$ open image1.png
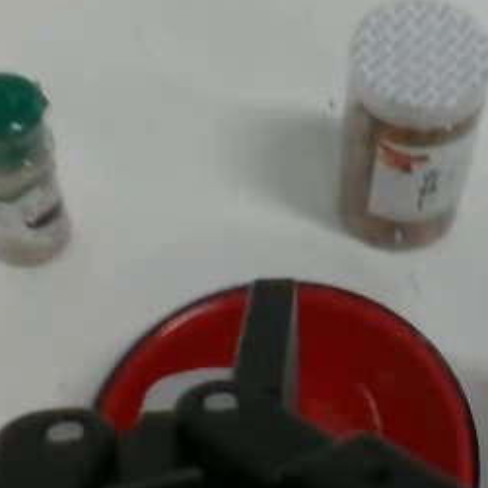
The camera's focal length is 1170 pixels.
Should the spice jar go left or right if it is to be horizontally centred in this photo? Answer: Left
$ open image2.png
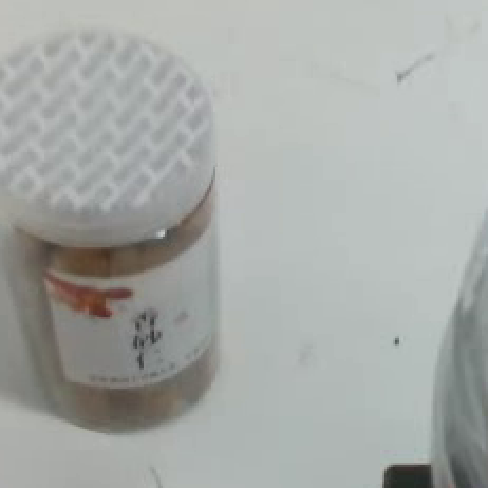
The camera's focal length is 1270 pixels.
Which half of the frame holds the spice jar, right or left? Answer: Left
